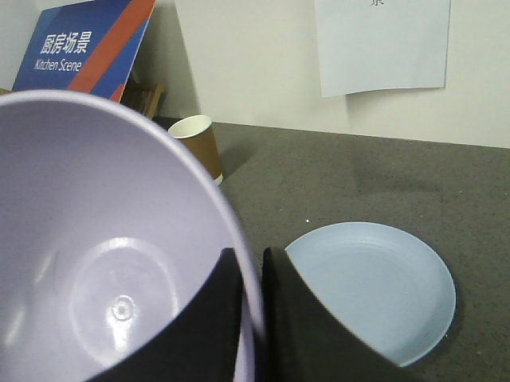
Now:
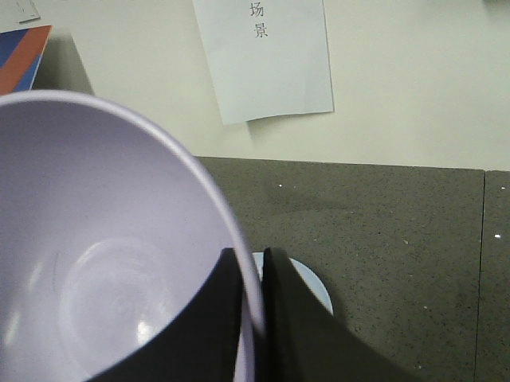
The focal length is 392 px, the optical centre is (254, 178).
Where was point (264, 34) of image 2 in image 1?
[380, 2]
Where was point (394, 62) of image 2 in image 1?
out of view
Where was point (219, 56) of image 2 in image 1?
[329, 25]
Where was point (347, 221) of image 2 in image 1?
[455, 200]
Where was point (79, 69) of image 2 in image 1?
[178, 38]
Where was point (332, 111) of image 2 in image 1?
[443, 86]
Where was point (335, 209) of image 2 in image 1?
[440, 188]
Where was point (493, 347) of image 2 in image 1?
out of view
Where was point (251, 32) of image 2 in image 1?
[366, 0]
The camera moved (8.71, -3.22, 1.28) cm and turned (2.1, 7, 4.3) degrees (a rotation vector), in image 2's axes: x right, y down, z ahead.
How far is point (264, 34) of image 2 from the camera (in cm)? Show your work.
In image 1: (380, 2)
Lens distortion: small
With the camera's turn undone = (380, 2) rotated by (-2.1, -7, -4.3) degrees = (315, 17)
Parallax in x = 315 - 264 = 51 px
Pixels from centre = 315 - 254 = 61 px
Depth = (focal length * move right - pixels from centre * move ahead) / parallax = (392 * 8.71 - 61 * 1.28) / 51 = (3414.32 - 78.08) / 51 = 3336.24 / 51 = 65.4 cm
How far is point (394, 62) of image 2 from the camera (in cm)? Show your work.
In image 1: out of view, so can't triangulate
Estimated depth ~ 62.1 cm
